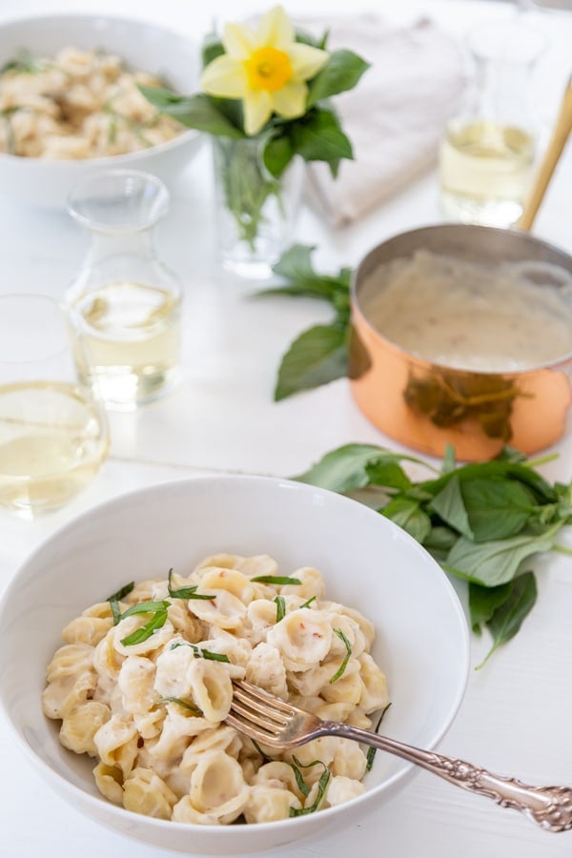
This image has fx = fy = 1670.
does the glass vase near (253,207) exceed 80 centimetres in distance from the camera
Yes.
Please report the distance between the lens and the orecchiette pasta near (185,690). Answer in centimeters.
74.9
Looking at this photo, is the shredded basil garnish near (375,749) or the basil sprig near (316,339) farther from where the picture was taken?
basil sprig
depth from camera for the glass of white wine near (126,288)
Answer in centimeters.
99.7
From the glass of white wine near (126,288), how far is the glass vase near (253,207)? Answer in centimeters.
10.6
